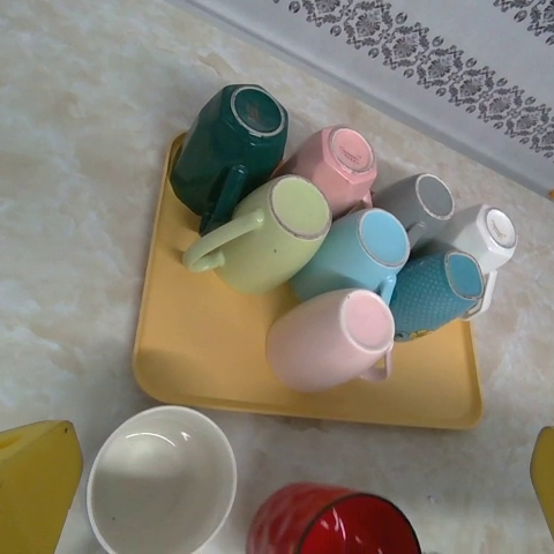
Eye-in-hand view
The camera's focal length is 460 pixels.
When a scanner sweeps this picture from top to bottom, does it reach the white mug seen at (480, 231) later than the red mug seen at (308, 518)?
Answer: no
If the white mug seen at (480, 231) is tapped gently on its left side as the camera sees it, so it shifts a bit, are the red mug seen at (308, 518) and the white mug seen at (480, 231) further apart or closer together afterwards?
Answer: further apart
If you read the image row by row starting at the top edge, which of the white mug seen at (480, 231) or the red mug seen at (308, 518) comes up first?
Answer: the white mug
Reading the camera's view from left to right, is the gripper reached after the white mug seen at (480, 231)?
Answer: no
